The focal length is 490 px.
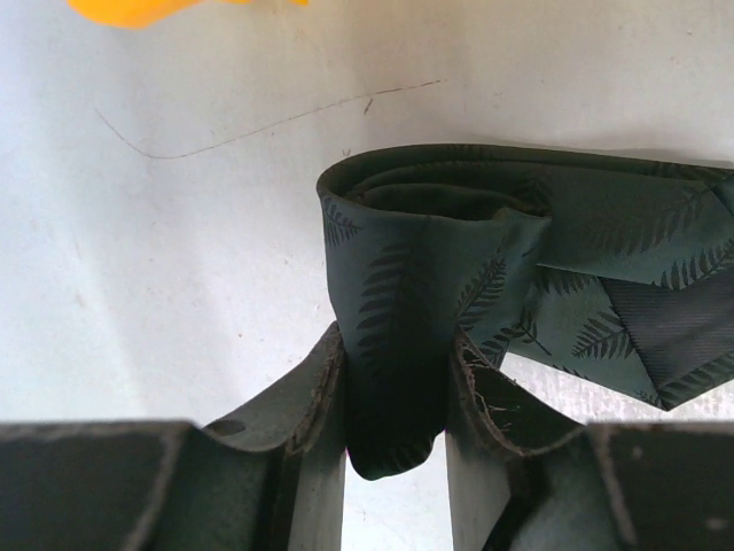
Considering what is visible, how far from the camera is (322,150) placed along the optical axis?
0.635ft

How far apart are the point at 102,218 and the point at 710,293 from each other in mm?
267

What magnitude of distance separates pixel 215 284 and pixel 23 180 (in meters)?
0.130

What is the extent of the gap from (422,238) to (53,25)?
8.97 inches

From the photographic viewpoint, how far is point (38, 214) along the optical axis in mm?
281

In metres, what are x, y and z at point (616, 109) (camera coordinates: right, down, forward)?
(0.077, -0.051, 0.145)

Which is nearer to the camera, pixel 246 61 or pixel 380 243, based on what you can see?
pixel 380 243

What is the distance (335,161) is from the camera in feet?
0.631

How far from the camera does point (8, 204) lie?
0.290 m

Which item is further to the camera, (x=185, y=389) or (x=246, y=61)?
(x=185, y=389)

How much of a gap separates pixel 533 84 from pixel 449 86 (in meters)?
0.028

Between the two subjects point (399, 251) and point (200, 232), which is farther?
point (200, 232)

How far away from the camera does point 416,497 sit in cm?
22.4

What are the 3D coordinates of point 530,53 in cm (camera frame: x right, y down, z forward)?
(5.2, -7.0, 15.1)

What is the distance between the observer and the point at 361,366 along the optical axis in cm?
11.5

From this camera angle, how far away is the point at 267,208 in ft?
0.699

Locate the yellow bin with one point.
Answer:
(139, 9)

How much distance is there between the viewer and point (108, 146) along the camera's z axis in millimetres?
243

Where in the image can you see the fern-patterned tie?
[459, 230]
